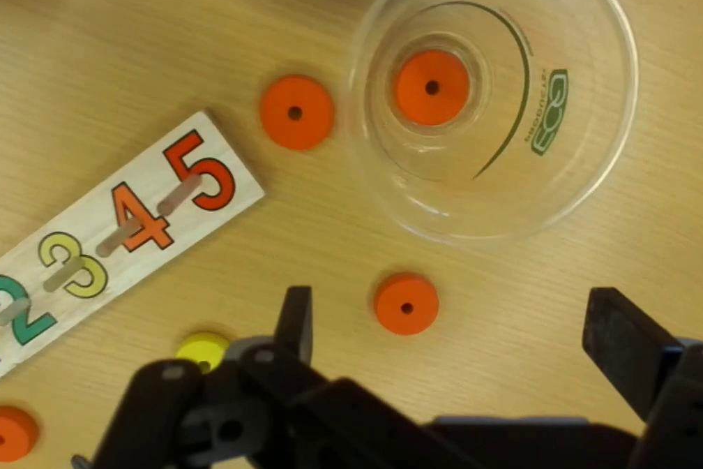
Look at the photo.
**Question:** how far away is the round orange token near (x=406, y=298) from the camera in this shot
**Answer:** Roughly 295 mm.

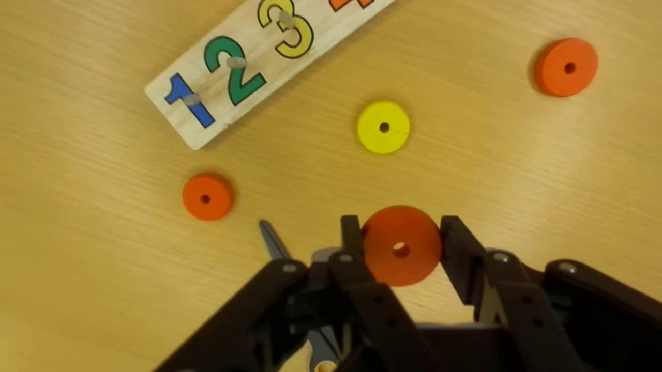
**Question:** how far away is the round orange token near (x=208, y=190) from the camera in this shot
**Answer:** Roughly 280 mm.

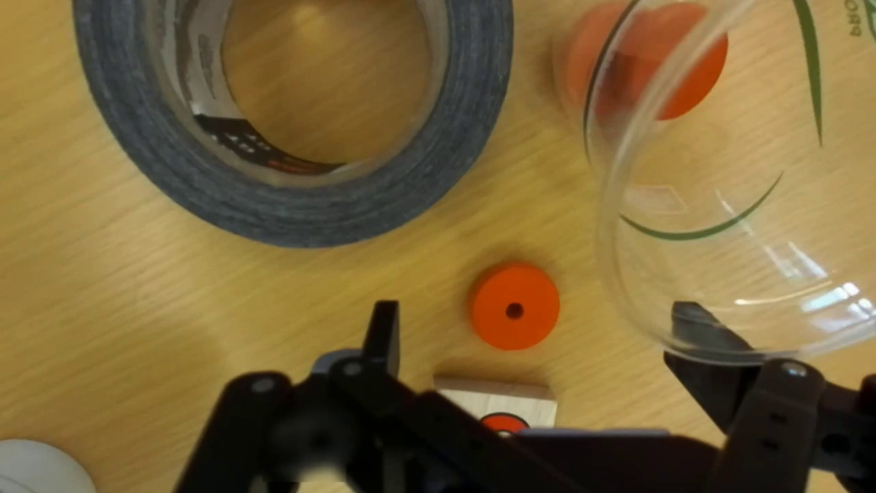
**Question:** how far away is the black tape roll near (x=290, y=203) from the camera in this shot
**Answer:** Roughly 151 mm.

